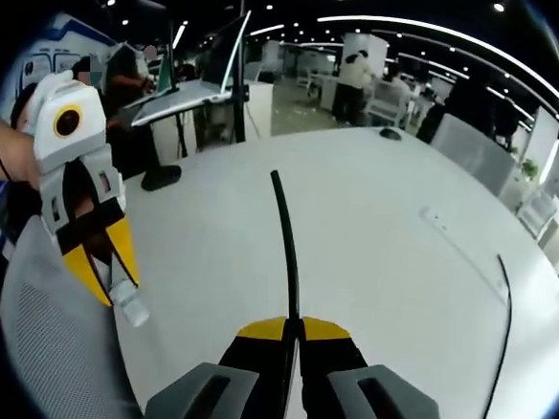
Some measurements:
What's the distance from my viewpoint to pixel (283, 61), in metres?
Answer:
4.072 metres
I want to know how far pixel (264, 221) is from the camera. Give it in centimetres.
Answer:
32.7 centimetres
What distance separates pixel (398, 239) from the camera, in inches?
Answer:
12.1 inches
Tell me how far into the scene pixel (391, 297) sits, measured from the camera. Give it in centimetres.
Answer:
22.7 centimetres
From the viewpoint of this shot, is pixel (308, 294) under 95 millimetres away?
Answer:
no
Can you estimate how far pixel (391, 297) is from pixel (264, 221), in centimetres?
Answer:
22.6 centimetres
